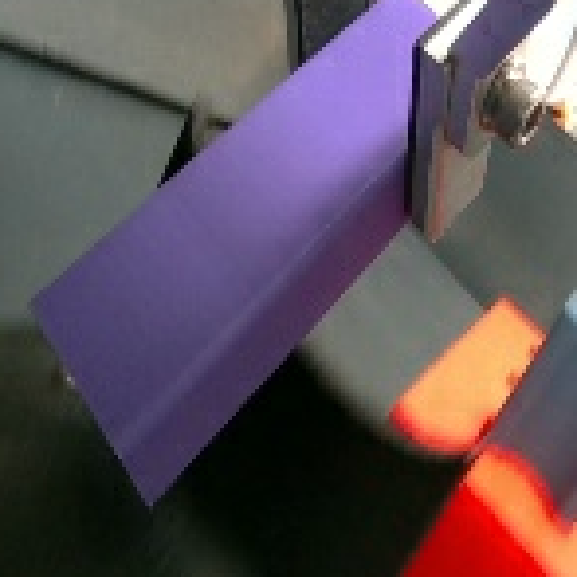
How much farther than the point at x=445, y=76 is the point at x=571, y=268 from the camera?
16.7 inches

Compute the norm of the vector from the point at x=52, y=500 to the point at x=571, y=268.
19.1 inches

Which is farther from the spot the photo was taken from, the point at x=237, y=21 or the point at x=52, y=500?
the point at x=237, y=21

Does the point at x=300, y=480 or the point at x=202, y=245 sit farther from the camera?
the point at x=300, y=480

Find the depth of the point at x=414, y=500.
6.0 inches

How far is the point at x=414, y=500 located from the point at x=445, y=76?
3.3 inches

